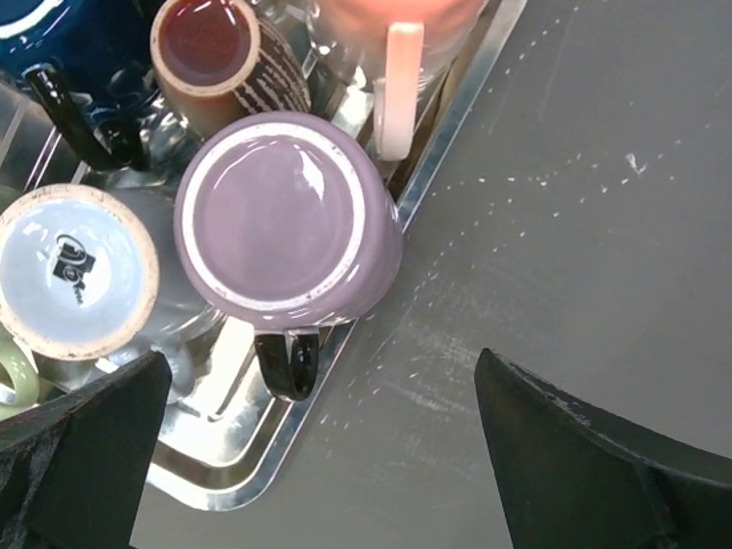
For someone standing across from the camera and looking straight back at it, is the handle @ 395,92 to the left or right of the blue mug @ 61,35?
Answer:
left
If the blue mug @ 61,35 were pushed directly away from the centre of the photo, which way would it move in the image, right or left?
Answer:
left
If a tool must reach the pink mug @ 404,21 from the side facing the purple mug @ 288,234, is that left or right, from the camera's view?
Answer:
left
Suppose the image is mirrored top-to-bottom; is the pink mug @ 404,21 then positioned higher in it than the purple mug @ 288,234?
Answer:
no
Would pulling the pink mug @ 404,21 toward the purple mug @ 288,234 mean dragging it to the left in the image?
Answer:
yes
